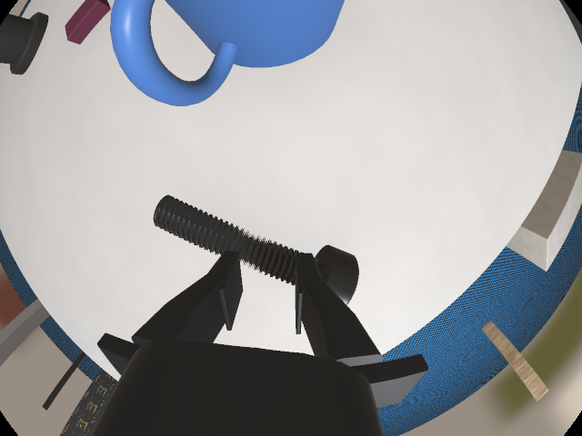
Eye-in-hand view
1. How far does the bolt at (x=275, y=261) lie from the point of view of this shot? Round it.
0.11 meters
2. At what distance from the camera does pixel (x=394, y=68) appear? Round it.
0.10 meters
3. In three-dimensional space, how far apart are the bolt at (x=275, y=261) and pixel (x=319, y=201)? Round it.
0.04 meters
